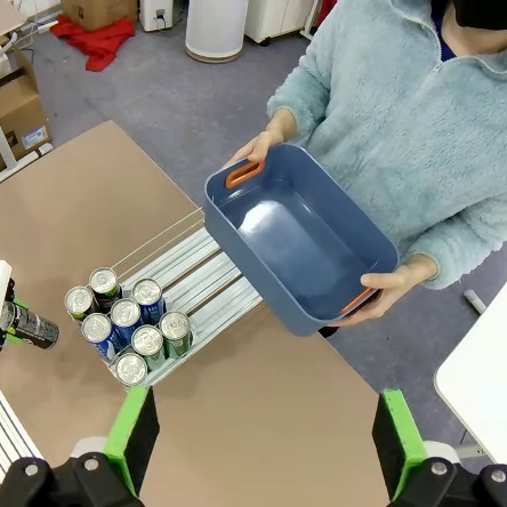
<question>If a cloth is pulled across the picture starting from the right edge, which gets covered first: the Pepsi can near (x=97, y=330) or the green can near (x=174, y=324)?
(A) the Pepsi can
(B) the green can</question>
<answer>(B)</answer>
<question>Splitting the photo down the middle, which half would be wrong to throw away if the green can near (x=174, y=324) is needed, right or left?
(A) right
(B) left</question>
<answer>(B)</answer>
